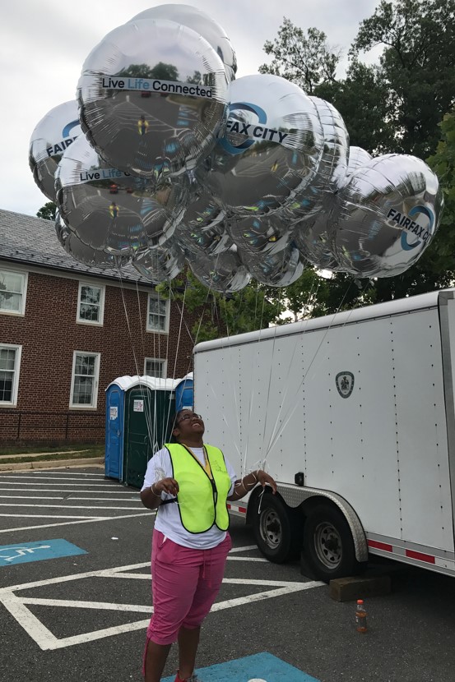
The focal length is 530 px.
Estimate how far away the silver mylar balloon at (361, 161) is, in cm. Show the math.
Opposite edges: (350, 146), (350, 175)
Real span ≈ 24.9 cm
Span in the image = 175 − 146 = 29 px
Distance = focal length × real span ÷ span in the image = 530 × 24.9 ÷ 29 = 455.1 cm
